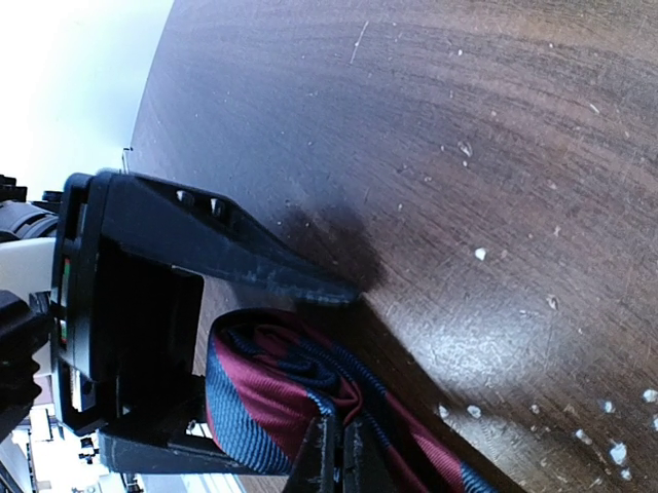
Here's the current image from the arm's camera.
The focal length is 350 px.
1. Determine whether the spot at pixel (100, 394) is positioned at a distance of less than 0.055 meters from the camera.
no
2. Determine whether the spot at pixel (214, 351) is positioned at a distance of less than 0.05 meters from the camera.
no
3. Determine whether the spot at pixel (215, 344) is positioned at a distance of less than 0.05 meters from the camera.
no
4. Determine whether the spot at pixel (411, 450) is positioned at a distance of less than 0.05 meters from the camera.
no
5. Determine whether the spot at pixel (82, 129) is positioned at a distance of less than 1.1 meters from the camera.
yes
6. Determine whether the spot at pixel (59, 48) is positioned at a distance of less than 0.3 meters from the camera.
no
